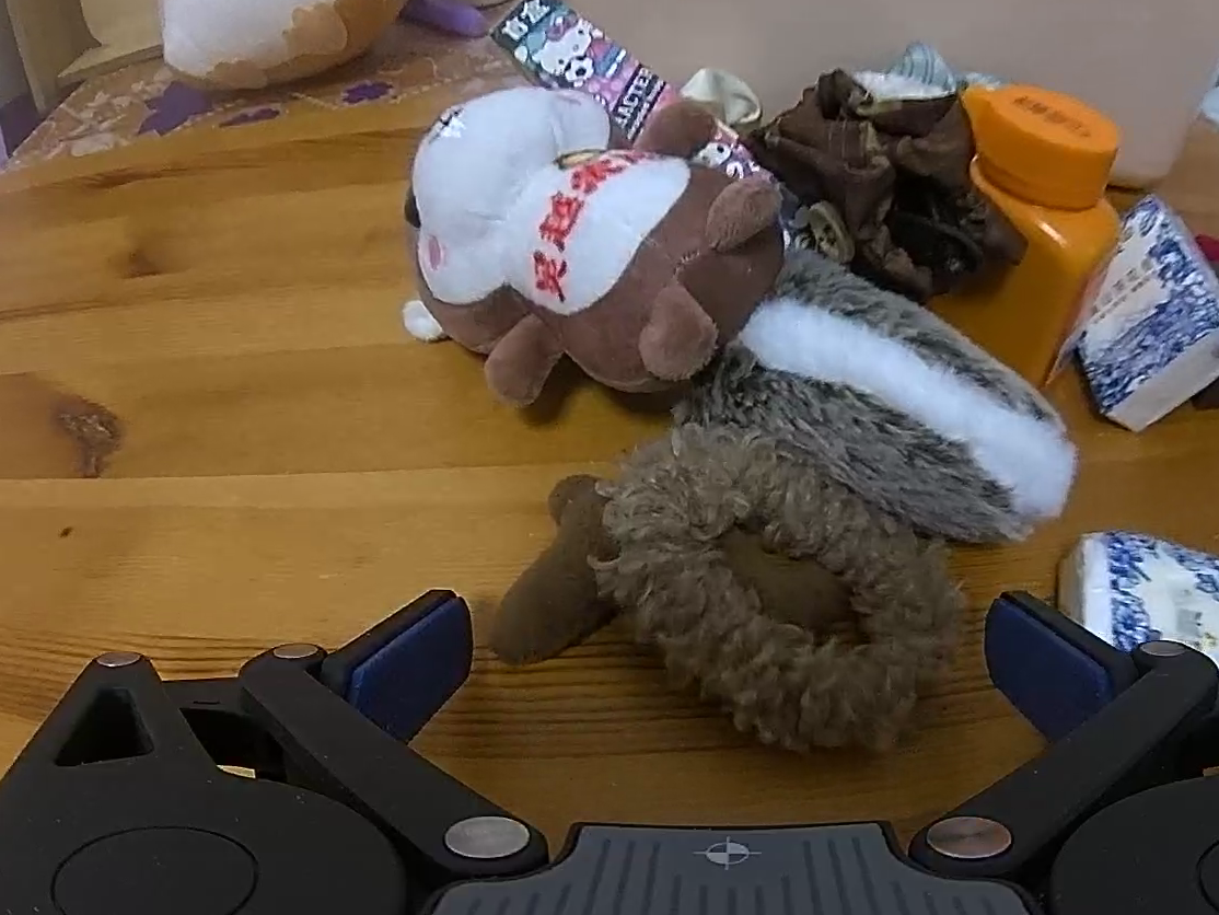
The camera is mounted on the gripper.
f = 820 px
Would a line sliding down from the top of the photo reach the plush hamster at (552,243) before the fuzzy brown scrunchie?
A: no
B: yes
Answer: B
If objects in the photo were listed from top to bottom, which of the fuzzy brown scrunchie or the plush hamster would come earlier?
A: the plush hamster
B: the fuzzy brown scrunchie
Answer: A
With the origin at the fuzzy brown scrunchie and x increasing to the right in the image, is the plush hamster's x coordinate positive or negative?
A: negative
B: positive
Answer: A
If the arm must approach the plush hamster from the side without crossing over the fuzzy brown scrunchie in the image, should it come from the left or right?
A: right
B: left
Answer: B
